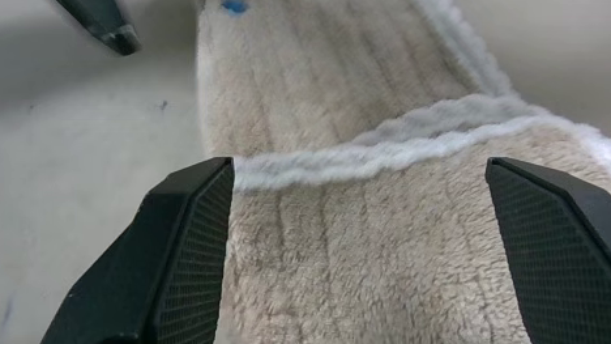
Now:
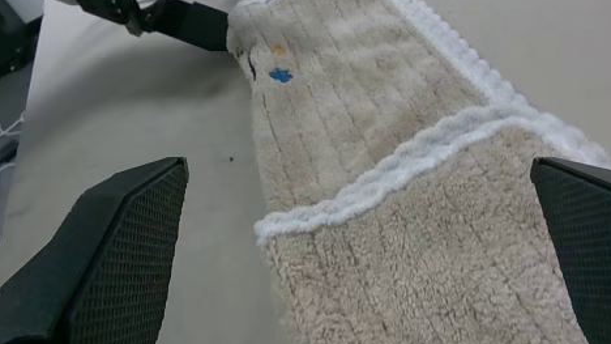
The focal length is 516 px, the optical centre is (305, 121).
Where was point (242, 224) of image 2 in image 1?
hidden
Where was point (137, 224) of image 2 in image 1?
on the gripper
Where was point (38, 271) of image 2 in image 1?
on the gripper
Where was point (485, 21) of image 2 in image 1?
out of view
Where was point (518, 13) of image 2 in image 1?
out of view
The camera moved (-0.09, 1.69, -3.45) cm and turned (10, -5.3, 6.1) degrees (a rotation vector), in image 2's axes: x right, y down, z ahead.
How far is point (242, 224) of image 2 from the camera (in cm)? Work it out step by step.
In image 1: hidden, so can't triangulate
Depth by eye ≈ 21.1 cm
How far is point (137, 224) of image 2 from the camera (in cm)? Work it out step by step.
In image 1: it moves with the camera, so can't triangulate
Depth by eye ≈ 7.7 cm
